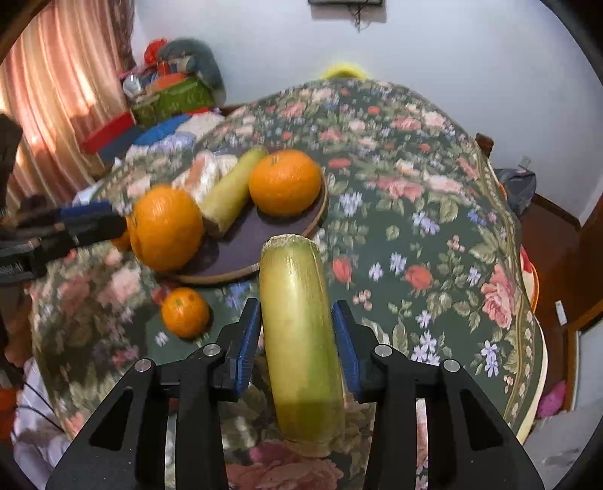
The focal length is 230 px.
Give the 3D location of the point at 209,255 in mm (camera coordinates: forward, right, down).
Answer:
(191, -73, 4)

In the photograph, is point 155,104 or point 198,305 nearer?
point 198,305

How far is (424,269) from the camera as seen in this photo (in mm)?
164

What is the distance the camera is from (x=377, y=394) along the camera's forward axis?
63 mm

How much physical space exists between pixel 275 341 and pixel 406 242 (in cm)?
13.5

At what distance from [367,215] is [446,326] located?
117mm

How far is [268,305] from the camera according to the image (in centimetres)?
11.0

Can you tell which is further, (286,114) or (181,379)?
(286,114)

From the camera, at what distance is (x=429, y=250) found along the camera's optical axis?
17.3 centimetres

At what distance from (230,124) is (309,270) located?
518mm

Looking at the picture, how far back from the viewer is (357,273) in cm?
16.6

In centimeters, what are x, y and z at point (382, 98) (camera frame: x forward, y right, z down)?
(42.7, 20.1, -34.9)

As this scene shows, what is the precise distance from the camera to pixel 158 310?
0.161 meters

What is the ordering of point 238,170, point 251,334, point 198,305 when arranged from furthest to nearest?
1. point 238,170
2. point 198,305
3. point 251,334

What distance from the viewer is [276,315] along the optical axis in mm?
106

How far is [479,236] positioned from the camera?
0.178m

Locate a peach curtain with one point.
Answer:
(57, 94)

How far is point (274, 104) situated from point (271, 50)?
1.011m
